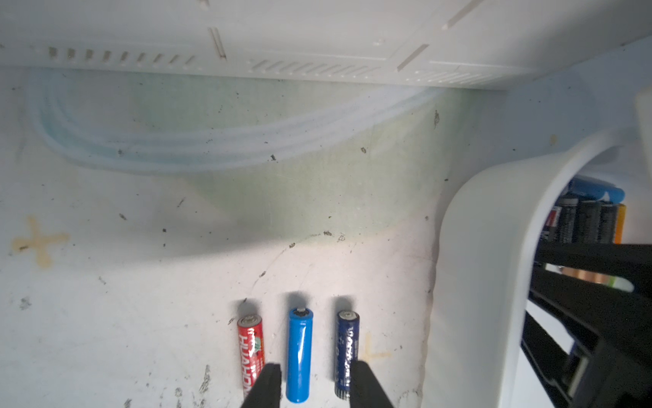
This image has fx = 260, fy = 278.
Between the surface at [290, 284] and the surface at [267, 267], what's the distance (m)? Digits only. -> 0.016
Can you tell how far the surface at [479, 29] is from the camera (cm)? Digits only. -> 9.3
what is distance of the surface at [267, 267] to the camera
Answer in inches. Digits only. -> 5.5
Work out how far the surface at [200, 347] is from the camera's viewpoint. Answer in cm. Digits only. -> 13.7
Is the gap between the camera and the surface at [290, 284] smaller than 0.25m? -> Yes
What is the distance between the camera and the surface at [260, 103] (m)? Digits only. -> 0.132
